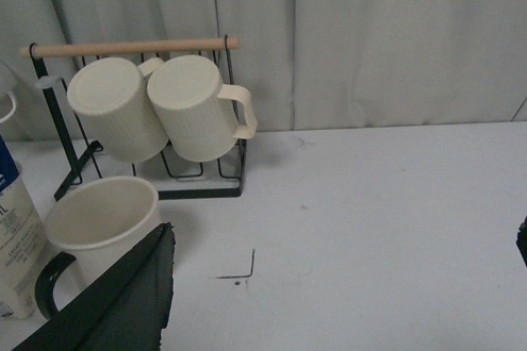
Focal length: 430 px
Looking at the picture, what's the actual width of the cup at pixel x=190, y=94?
Looks like 3.5 in.

